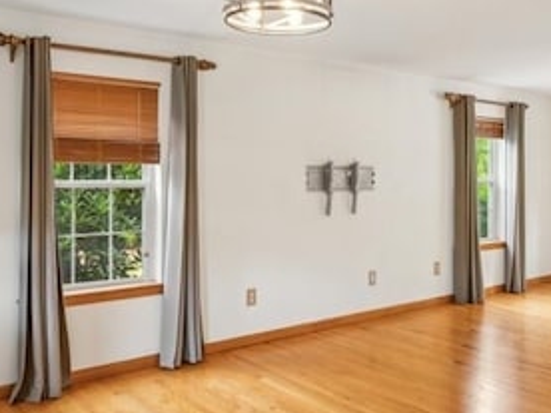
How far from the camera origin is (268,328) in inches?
203

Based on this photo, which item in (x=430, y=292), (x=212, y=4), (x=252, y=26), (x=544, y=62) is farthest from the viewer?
(x=430, y=292)

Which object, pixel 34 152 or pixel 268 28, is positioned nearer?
pixel 268 28

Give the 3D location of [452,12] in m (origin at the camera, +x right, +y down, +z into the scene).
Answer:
(1.09, -1.20, 3.73)

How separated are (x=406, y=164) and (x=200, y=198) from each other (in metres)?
2.38

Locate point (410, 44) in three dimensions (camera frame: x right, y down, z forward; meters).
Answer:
(1.05, -1.25, 4.69)

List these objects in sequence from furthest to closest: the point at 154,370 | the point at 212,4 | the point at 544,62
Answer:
the point at 544,62
the point at 154,370
the point at 212,4

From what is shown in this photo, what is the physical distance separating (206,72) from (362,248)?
222cm

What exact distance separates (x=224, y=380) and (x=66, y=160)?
5.82ft

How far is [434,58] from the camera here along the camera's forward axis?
17.3 ft

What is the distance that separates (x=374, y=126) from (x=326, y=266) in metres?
1.41

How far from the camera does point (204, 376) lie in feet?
14.2

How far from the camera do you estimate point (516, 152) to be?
6.96m

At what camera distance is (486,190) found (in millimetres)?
7129

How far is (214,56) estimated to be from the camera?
4730mm

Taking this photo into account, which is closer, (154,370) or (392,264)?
(154,370)

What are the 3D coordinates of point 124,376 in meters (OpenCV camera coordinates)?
(-1.01, 1.14, 4.35)

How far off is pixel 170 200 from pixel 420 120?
2962 mm

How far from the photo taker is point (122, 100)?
4.34 metres

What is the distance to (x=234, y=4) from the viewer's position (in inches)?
99.0

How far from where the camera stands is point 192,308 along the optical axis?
4.53 m

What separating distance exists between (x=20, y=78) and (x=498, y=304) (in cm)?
501

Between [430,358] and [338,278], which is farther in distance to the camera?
[338,278]
